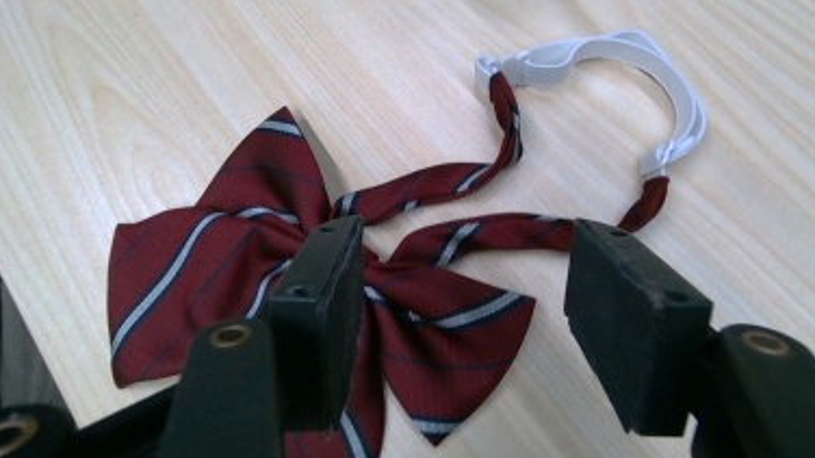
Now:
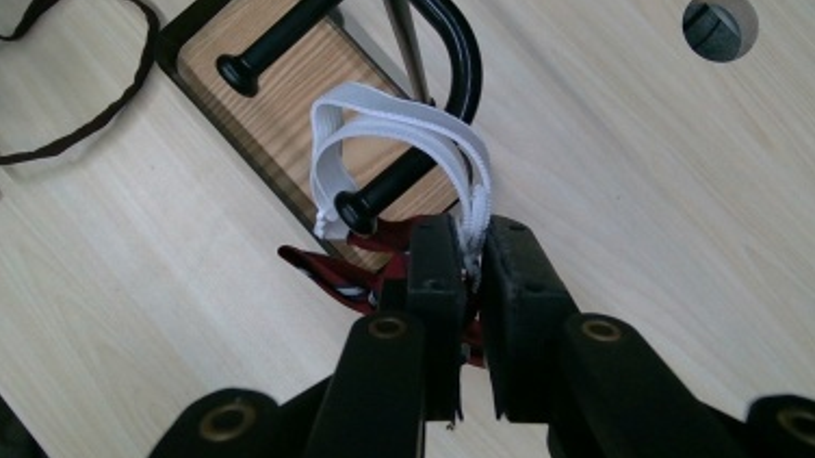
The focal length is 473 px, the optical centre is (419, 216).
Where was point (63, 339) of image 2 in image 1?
[47, 82]
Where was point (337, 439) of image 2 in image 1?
on the gripper
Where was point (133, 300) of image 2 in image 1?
[156, 29]
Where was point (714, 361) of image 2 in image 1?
out of view
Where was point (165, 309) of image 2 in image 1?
[201, 39]
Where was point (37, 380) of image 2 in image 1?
out of view
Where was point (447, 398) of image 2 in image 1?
on the gripper
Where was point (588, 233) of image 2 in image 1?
out of view
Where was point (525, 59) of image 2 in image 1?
out of view
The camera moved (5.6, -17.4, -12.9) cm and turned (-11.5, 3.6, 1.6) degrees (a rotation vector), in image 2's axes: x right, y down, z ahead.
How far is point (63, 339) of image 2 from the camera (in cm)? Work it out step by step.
Same point in image 1: (47, 82)
Lens distortion: small
Corrected for the turn = (47, 82) rotated by (11.5, -3.6, -1.6) degrees = (-44, -27)
Parallax in y = -27 - 339 = -366 px
Pixels from centre = -27 - 216 = -243 px
Depth = (focal length * move down - pixels from centre * move ahead) / parallax = (473 * (-17.4) - (-243) * (-12.9)) / (-366) = (-8230.2 - 3134.7) / (-366) = -11364.9 / (-366) = 31.1 cm
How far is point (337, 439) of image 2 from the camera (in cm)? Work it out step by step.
Same point in image 1: it moves with the camera, so can't triangulate
Depth ≈ 5.1 cm
